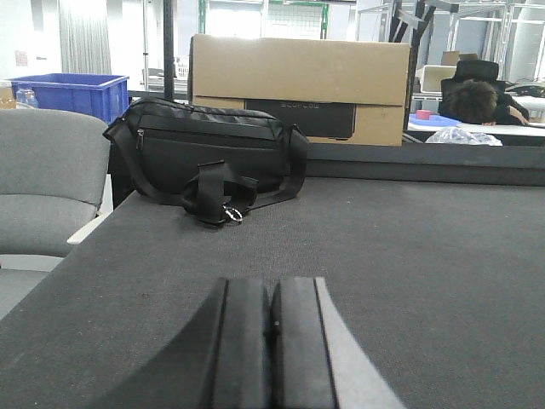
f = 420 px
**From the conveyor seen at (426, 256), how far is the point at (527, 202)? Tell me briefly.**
The distance is about 38.5 centimetres.

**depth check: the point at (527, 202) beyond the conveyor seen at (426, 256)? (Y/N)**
Y

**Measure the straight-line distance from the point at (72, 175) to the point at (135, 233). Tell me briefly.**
They're about 58.4 centimetres apart.

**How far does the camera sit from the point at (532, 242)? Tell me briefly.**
The point at (532, 242) sits about 60.7 centimetres away.

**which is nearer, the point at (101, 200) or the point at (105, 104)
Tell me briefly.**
The point at (101, 200) is closest.

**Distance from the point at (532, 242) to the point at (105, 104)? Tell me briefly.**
About 120.9 centimetres, straight-line.

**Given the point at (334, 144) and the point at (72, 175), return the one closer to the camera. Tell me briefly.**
the point at (334, 144)

